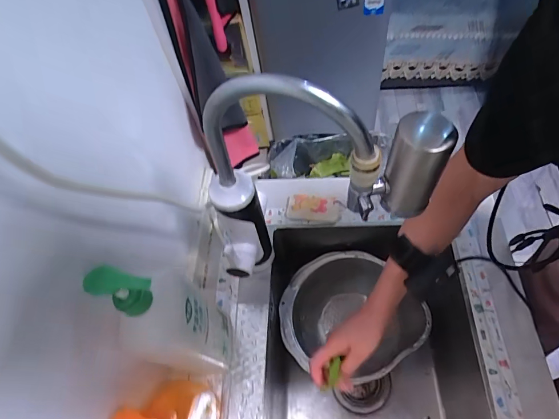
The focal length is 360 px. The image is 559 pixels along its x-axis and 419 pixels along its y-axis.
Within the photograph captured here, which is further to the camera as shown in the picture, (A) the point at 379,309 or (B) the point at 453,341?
(B) the point at 453,341

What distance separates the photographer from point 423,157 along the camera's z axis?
0.316 m

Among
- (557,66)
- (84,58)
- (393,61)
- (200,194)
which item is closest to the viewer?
(557,66)

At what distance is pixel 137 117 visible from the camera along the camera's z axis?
583 millimetres

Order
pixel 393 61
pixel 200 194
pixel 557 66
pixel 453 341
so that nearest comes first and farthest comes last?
1. pixel 557 66
2. pixel 200 194
3. pixel 453 341
4. pixel 393 61

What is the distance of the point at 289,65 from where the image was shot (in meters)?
1.561

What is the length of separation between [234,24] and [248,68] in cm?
21.4

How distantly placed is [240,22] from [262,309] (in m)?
0.957

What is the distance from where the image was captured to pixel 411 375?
0.688 meters

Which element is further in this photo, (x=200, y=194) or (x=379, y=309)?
(x=200, y=194)

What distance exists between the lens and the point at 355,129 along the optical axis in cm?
31.1

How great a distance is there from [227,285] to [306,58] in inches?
49.29

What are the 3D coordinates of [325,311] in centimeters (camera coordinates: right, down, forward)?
(9.4, 20.7, 73.2)

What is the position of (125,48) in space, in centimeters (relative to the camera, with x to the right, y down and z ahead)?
(-21.3, -22.6, 53.2)

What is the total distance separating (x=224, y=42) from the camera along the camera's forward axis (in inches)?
48.24

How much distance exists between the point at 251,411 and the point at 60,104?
0.503 meters

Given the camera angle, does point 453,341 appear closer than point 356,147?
No

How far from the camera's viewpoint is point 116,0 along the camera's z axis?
48.4 cm

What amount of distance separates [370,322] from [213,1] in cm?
104.7

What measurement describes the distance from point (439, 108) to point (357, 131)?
5.800 feet

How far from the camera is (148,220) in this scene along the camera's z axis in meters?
0.498

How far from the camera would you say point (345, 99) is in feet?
5.928

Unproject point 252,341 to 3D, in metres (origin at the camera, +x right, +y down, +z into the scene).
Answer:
(-0.039, 0.199, 0.551)
